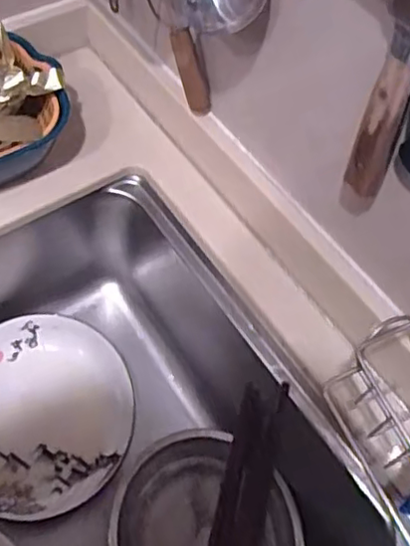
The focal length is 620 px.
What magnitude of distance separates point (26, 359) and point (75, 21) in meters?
0.39

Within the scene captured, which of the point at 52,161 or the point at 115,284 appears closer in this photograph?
the point at 52,161

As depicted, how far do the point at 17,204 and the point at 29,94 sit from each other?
11.3cm

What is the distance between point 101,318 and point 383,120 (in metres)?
0.48

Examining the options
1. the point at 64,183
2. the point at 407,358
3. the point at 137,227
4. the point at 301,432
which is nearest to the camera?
the point at 407,358

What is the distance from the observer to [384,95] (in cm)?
37.9

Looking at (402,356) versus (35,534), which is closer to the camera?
(402,356)

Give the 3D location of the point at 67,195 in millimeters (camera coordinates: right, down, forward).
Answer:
(-139, -78, 614)

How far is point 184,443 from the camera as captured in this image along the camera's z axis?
2.187 feet

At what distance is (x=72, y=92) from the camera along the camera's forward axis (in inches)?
26.58

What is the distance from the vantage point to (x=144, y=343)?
2.610 feet

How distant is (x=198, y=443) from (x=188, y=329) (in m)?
0.16

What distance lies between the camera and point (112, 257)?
77.0cm

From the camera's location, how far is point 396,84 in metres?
0.37

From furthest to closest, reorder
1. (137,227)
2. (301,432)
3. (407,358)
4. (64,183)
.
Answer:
1. (137,227)
2. (301,432)
3. (64,183)
4. (407,358)

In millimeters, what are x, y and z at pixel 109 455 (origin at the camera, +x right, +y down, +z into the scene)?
(-99, 181, 679)

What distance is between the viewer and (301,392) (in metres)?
0.57

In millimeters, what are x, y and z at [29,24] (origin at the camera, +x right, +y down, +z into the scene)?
(-200, -281, 655)

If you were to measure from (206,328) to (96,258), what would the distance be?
0.530 ft

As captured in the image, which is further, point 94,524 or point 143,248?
point 143,248

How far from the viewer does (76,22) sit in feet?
2.20

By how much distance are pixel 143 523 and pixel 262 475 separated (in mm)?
302

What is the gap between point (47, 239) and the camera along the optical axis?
742 millimetres
